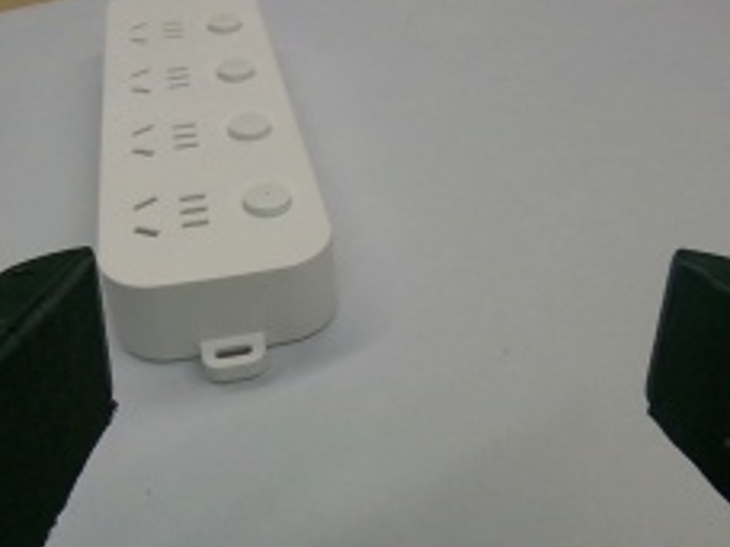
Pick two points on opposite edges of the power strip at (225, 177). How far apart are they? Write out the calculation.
Real size ≈ 6.8 cm
Edge pixels: (101, 202), (308, 161)
Size in pixels = √((308 - 101)² + (202 - 161)²) = 211 px
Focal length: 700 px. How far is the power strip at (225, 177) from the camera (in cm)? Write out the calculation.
Depth = focal length · real size / size in pixels = 700 · 6.8 / 211 = 22.6 cm
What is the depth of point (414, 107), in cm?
31.5
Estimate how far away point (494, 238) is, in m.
0.251
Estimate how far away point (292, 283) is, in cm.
20.1
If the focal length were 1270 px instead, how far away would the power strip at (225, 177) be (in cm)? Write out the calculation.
Depth = focal length · real size / size in pixels = 1270 · 6.8 / 211 = 40.9 cm
